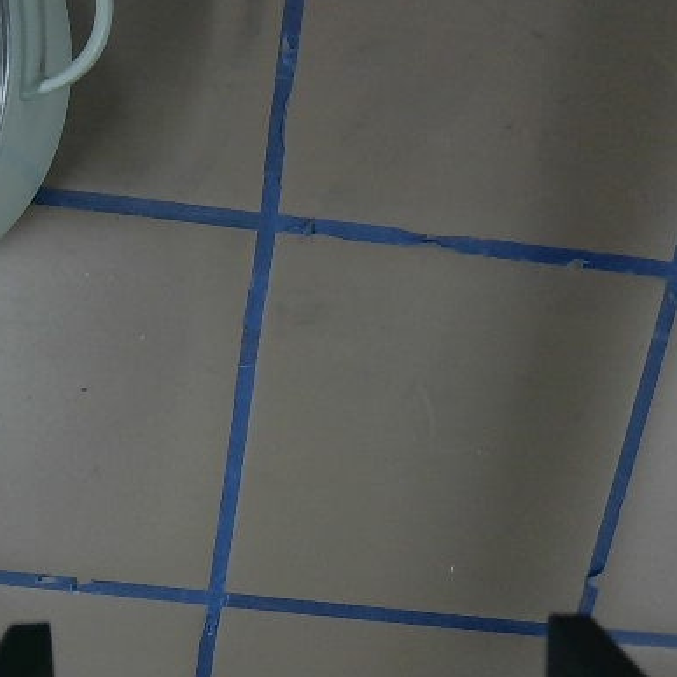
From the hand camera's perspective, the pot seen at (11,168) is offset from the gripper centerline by 111mm up.
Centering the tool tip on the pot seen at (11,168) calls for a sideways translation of 108mm left.
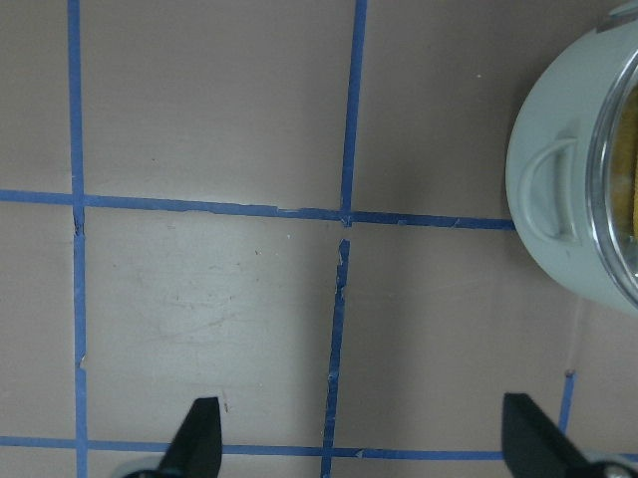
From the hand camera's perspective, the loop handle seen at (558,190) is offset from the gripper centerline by 74mm up.
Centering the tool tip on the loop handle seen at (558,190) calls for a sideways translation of 147mm right.
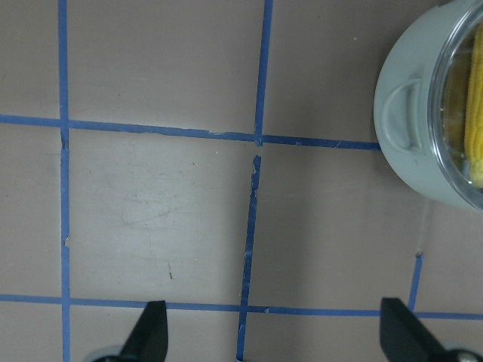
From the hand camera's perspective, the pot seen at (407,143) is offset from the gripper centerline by 74mm up.
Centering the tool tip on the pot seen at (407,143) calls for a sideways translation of 148mm right.
